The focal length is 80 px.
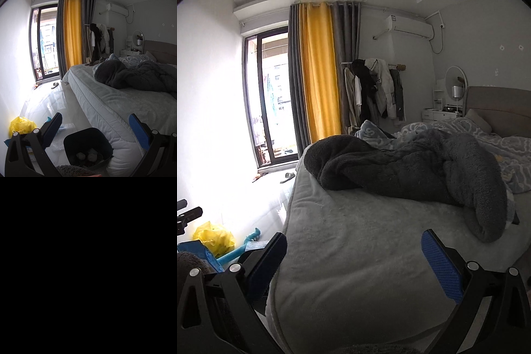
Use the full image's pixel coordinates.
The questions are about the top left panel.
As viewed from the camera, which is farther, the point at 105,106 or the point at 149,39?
the point at 149,39

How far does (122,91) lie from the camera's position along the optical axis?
0.485 metres

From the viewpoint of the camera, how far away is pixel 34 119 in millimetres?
876

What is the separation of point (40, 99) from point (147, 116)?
152.9cm

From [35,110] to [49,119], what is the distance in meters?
0.390

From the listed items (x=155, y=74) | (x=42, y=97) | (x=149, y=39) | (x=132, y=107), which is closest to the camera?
(x=132, y=107)

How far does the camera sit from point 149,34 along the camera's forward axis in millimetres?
1505

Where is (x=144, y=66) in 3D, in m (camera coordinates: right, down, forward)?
(0.493, -0.206, 0.608)

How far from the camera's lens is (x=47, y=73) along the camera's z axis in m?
2.173

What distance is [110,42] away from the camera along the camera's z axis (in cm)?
193.0

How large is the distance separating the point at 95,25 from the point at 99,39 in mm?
407

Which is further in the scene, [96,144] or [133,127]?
[96,144]

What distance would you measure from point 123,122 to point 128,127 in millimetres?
32

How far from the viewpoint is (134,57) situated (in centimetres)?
99.6

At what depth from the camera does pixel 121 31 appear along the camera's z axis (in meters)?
2.168

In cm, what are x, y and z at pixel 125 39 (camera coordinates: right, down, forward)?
(125.5, -170.6, 231.5)

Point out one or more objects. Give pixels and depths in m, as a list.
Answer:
- dark bin [88,145]: 0.513 m

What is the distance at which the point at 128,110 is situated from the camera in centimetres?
31.9
